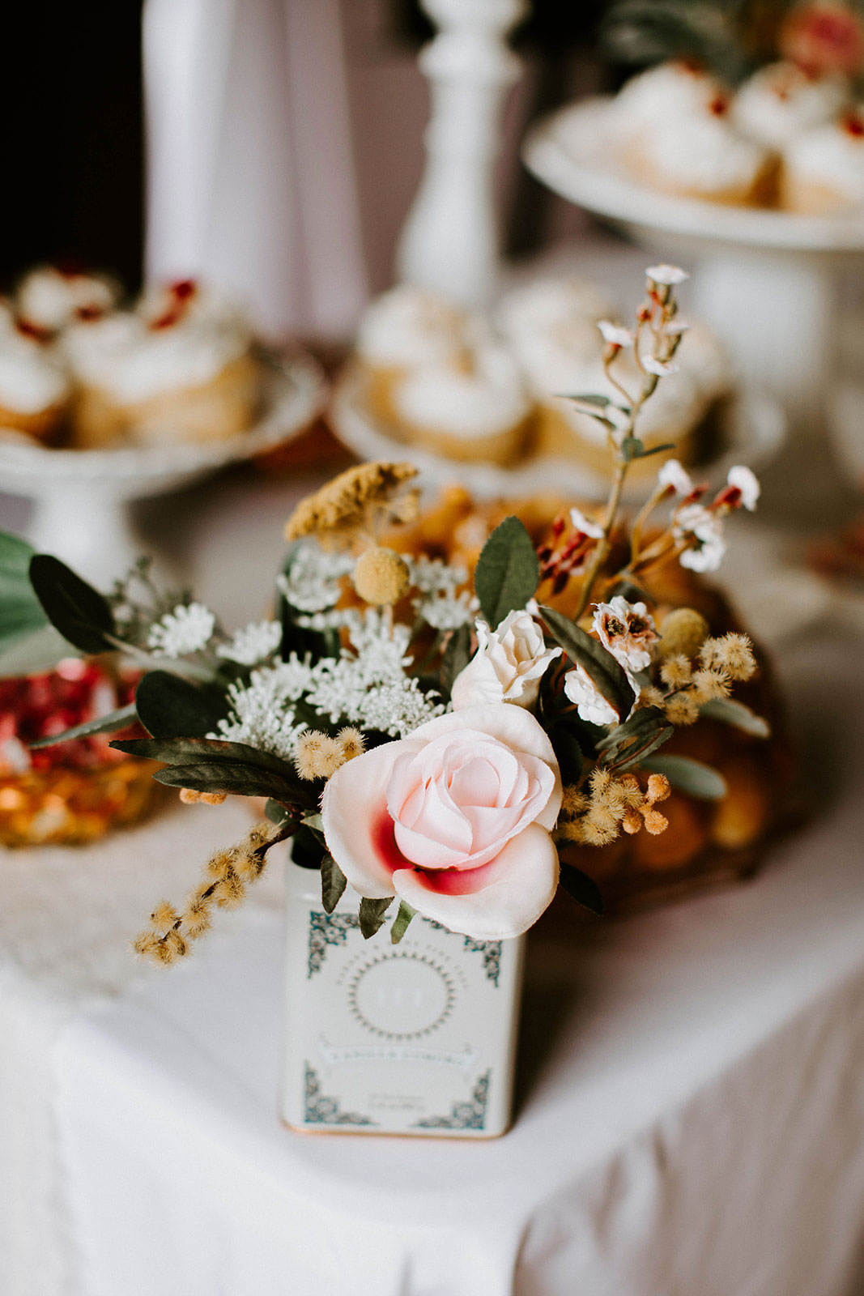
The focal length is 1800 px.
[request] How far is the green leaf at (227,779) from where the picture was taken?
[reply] about 0.583 m
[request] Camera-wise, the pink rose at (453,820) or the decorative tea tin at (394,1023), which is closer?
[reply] the pink rose
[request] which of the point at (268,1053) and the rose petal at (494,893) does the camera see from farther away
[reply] the point at (268,1053)
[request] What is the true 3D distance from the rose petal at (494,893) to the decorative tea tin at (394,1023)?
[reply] about 0.111 m
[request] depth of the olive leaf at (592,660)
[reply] about 0.587 m
